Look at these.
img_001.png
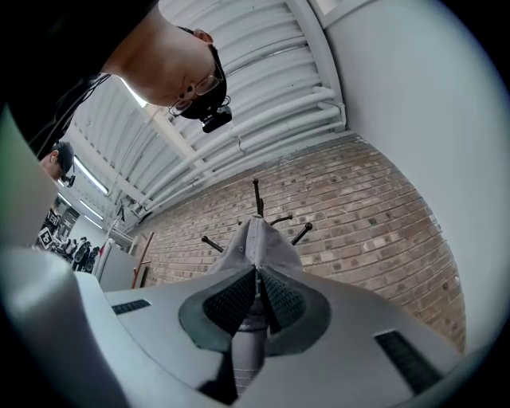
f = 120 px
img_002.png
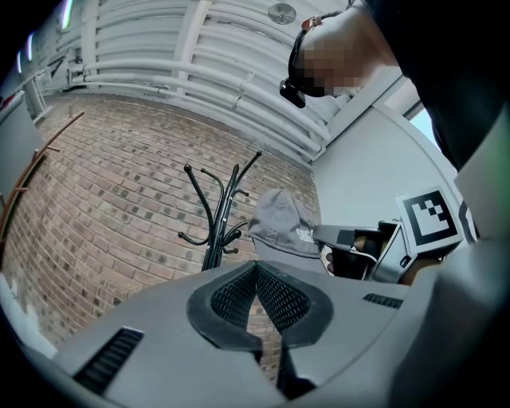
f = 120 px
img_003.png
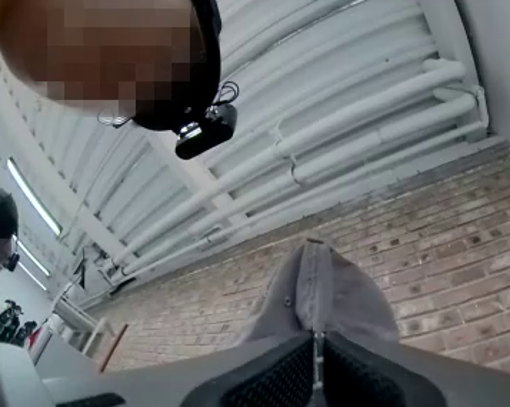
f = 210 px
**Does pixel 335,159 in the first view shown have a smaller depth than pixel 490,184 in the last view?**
No

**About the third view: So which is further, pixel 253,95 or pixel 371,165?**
Pixel 253,95

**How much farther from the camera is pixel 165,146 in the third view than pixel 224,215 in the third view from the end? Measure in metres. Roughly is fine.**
0.52 meters

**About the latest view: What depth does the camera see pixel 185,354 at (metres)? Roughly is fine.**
0.99 meters

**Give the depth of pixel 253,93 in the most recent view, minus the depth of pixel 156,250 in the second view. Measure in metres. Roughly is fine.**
0.92 meters

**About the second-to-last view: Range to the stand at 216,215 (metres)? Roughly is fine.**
0.42 meters

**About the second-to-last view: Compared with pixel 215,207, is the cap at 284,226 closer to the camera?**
Yes

